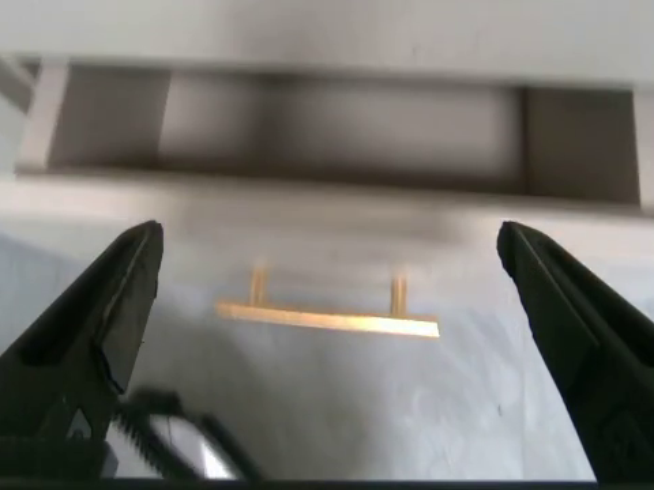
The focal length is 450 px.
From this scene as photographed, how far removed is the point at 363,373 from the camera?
670mm

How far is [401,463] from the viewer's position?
648 mm

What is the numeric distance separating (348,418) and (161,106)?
1.645 feet

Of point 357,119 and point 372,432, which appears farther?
point 372,432

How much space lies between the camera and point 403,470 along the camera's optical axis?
0.649 metres

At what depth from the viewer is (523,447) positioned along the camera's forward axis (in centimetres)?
63.6

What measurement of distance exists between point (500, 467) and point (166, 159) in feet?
1.974

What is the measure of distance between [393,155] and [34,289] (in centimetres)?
66.5

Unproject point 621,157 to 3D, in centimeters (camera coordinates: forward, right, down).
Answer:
(24.7, 15.8, -4.7)

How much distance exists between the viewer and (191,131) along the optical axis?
39.0cm

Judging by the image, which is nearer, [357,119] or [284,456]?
[357,119]

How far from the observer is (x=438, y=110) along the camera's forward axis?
38.6 cm

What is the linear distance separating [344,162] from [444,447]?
46.7cm

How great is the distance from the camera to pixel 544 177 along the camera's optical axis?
1.117 feet

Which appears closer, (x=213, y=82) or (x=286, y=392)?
(x=213, y=82)

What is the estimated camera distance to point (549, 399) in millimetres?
652

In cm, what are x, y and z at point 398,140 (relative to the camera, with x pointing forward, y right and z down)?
(38.5, 6.0, -8.9)

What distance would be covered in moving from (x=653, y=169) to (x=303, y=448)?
1.936ft

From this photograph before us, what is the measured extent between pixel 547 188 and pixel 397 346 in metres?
0.392

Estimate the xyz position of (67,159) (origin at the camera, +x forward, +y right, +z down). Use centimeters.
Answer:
(25.8, -15.6, -5.1)

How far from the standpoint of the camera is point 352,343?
676 mm
